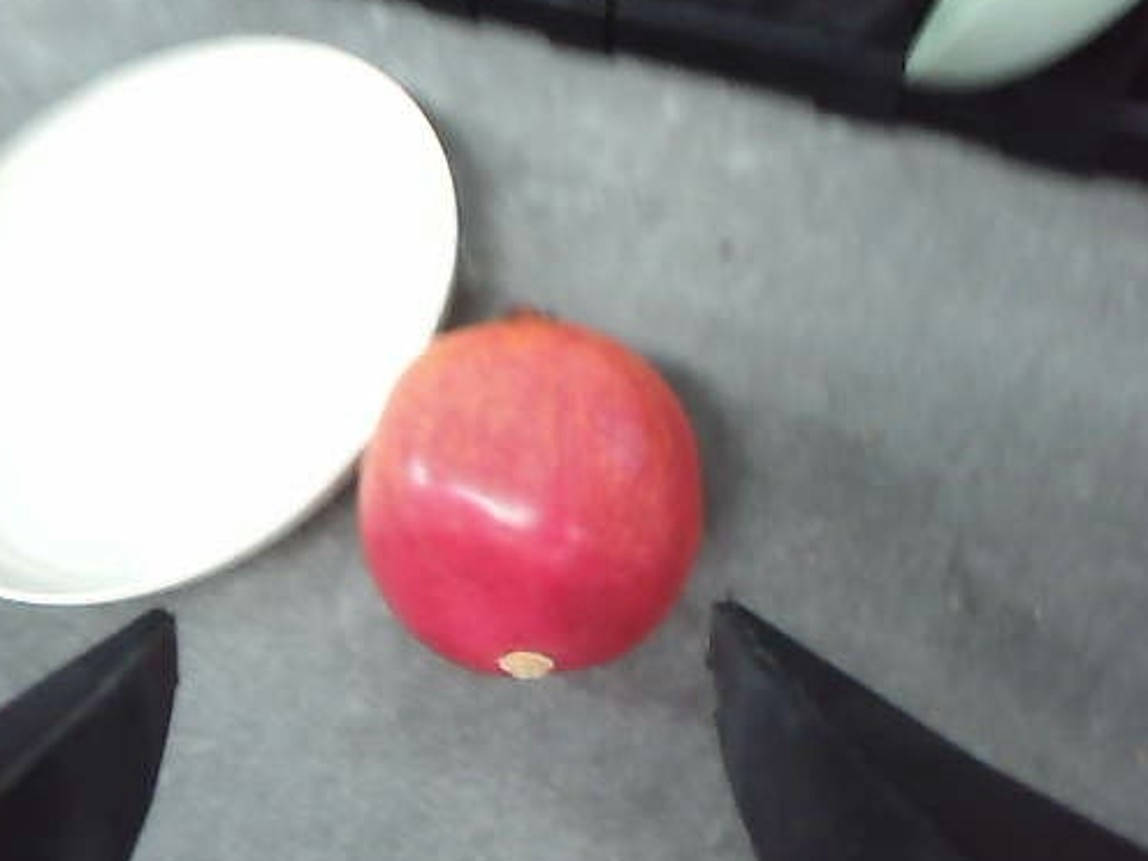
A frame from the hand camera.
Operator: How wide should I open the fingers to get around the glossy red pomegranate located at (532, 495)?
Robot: 7.3 cm
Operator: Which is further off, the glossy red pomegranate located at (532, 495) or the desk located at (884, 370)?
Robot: the desk
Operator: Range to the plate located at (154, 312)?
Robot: 35.6 cm
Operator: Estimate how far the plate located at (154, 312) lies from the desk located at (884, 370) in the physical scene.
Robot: 22.9 cm
